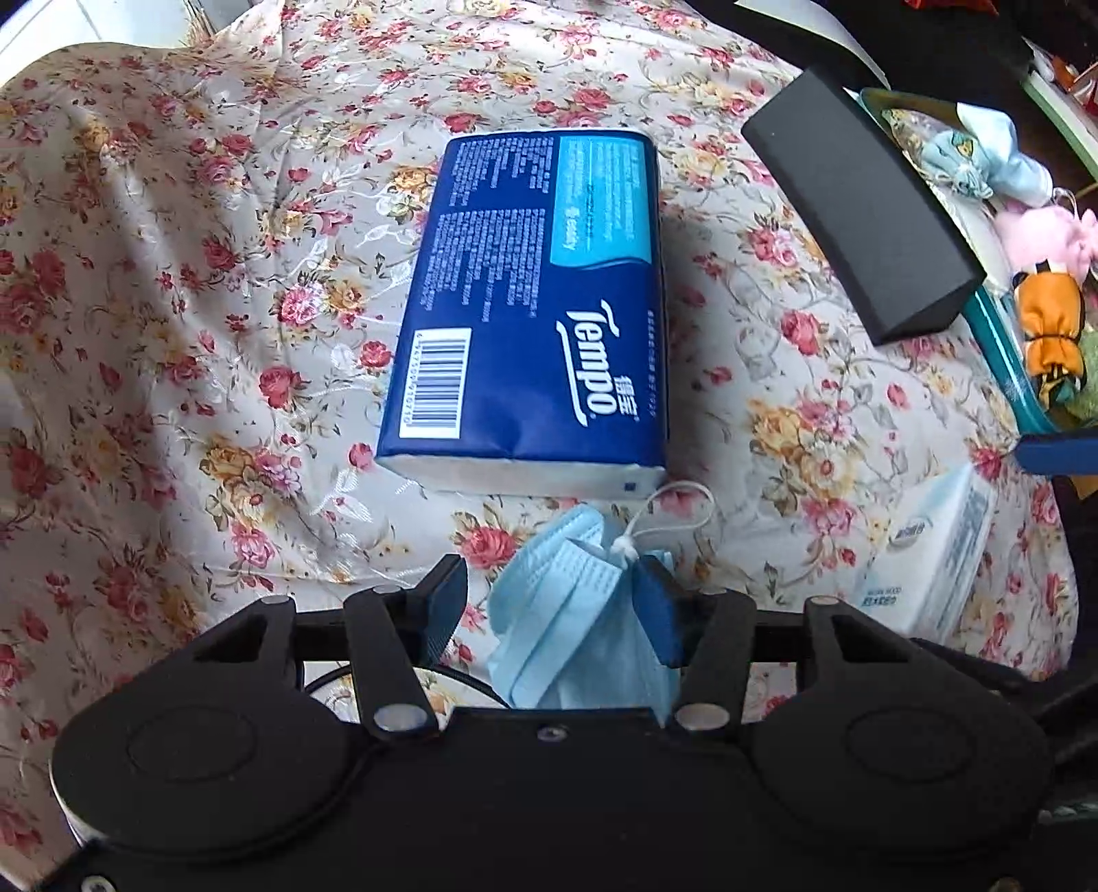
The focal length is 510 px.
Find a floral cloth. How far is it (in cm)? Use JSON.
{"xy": [211, 218], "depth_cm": 24.4}
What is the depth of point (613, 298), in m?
0.16
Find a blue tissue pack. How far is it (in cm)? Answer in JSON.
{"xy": [528, 382], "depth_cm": 15.5}
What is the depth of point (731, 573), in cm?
18.8
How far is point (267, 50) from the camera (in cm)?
32.7
